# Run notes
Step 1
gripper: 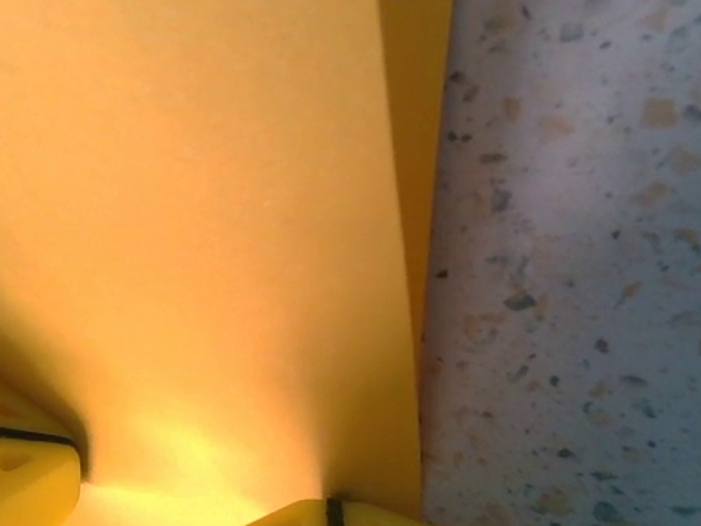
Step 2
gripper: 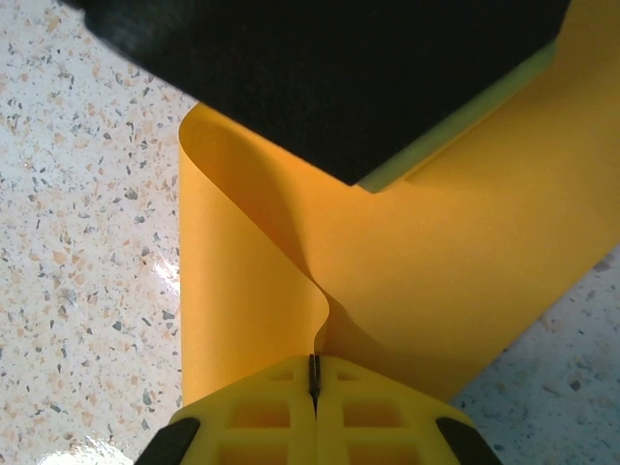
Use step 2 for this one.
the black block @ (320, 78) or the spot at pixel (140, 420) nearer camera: The black block @ (320, 78)
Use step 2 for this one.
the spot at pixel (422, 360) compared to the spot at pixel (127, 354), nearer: The spot at pixel (422, 360)
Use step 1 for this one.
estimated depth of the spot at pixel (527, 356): 70mm
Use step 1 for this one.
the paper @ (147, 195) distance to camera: 85mm
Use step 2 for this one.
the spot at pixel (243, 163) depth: 103mm
